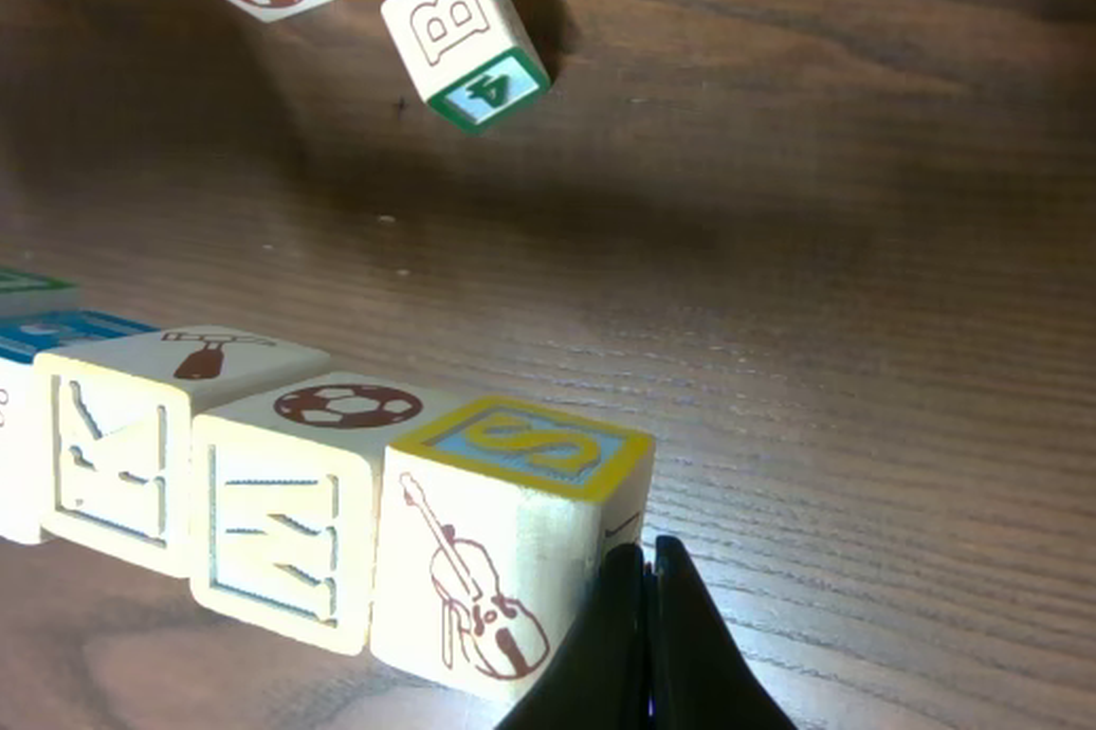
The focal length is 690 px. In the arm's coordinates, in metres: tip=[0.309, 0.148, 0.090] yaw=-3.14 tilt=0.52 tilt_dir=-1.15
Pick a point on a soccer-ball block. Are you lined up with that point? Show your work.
Soccer-ball block: pixel (276, 1)
Going straight down, the gripper lands at: (708, 486)
Gap right in the picture ≈ -0.132 m
Gap up in the picture ≈ 0.144 m
Picture right, in the arm's axes = (cos(yaw), sin(yaw)) = (cos(-3.14), sin(-3.14)) = (-1.000, -0.002)
Picture up, in the arm's axes = (-sin(yaw), cos(yaw)) = (0.002, -1.000)
Move = gap right × picture right + gap up × picture up = -0.132 × (-1.000, -0.002) + 0.144 × (0.002, -1.000) = (0.132, -0.144) m
Target = tip + move = (0.309, 0.148) + (0.132, -0.144) = (0.441, 0.004) m
Distance to move = √(0.132² + (-0.144)²) = 0.195 m
Lined up (within 0.02 m)? 0.195 ≥ 0.02, so no
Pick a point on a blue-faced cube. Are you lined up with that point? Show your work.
Blue-faced cube: pixel (477, 73)
Going straight down, the gripper lands at: (708, 486)
Gap right in the picture ≈ -0.057 m
Gap up in the picture ≈ 0.108 m
Picture right, in the arm's axes = (cos(yaw), sin(yaw)) = (cos(-3.14), sin(-3.14)) = (-1.000, -0.002)
Picture up, in the arm's axes = (-sin(yaw), cos(yaw)) = (0.002, -1.000)
Move = gap right × picture right + gap up × picture up = -0.057 × (-1.000, -0.002) + 0.108 × (0.002, -1.000) = (0.057, -0.108) m
Target = tip + move = (0.309, 0.148) + (0.057, -0.108) = (0.366, 0.040) m
Distance to move = √(0.057² + (-0.108)²) = 0.122 m
Lined up (within 0.02 m)? 0.122 ≥ 0.02, so no
